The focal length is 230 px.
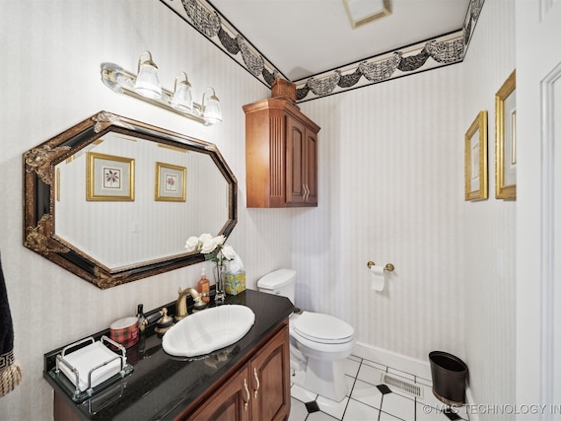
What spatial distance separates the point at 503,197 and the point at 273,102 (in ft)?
4.99

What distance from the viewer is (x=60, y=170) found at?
3.09 ft

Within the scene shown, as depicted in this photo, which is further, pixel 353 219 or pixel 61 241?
pixel 353 219

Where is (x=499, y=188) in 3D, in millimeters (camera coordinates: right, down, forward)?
(943, -93, 966)

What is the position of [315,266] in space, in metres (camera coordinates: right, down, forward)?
(0.37, 0.59, 2.42)

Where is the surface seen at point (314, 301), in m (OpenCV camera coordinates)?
(0.36, 0.95, 2.42)

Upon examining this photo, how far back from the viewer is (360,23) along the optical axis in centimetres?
170

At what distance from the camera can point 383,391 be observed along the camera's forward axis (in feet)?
5.70

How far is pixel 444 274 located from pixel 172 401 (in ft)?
6.60

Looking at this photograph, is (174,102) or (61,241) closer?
(61,241)

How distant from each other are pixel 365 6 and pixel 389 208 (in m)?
1.51

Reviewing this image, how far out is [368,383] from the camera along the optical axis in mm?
1835

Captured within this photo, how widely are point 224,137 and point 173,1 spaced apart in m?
0.79

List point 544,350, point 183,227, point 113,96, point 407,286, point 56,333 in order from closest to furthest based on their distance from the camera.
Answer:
1. point 544,350
2. point 56,333
3. point 113,96
4. point 183,227
5. point 407,286

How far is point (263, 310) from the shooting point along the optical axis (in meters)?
1.36

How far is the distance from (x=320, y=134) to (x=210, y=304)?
1.86 metres

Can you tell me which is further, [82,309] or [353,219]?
[353,219]

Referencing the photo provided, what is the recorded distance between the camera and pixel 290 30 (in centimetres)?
179

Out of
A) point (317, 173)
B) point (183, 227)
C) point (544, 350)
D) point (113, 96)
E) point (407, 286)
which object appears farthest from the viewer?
point (317, 173)

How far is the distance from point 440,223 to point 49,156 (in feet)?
7.90

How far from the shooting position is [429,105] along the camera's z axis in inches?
74.0

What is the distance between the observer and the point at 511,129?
0.88 m

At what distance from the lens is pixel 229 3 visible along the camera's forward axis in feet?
5.10
